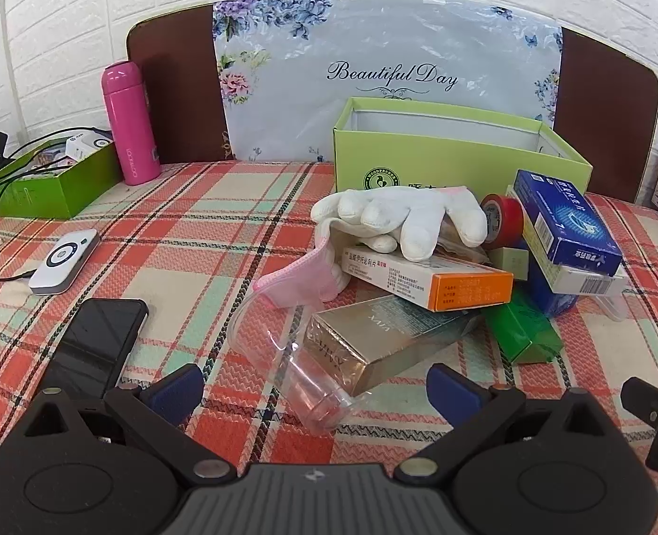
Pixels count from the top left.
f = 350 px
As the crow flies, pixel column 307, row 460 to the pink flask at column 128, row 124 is 50.2cm.
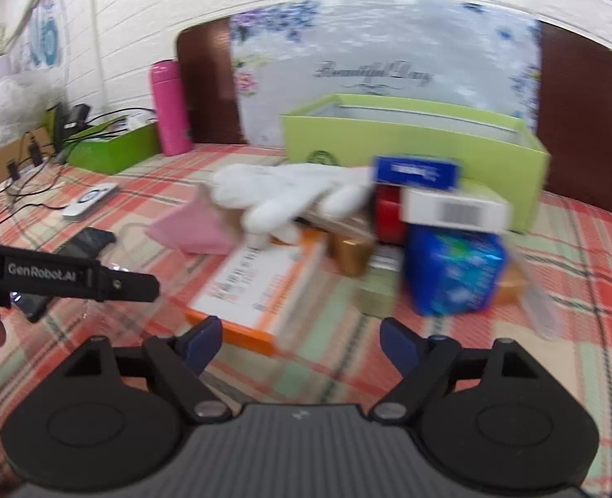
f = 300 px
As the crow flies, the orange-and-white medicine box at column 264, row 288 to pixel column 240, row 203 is 6.3cm.
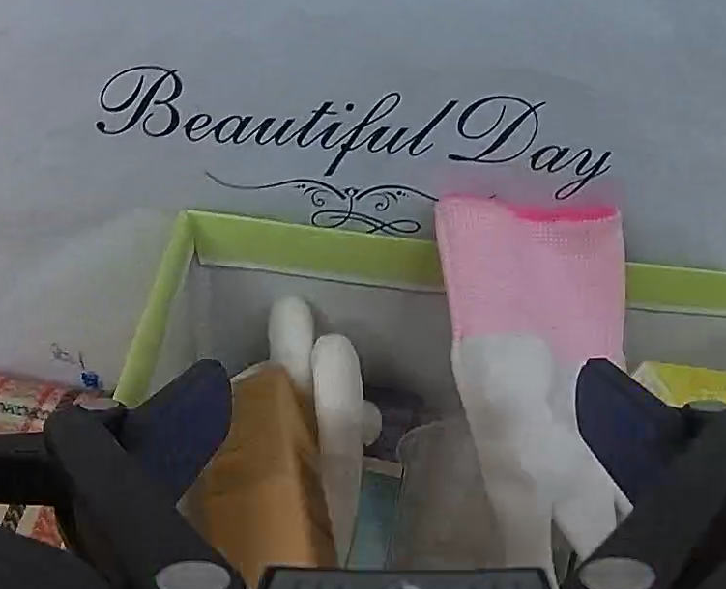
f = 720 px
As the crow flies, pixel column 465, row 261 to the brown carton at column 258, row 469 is 9.3cm.
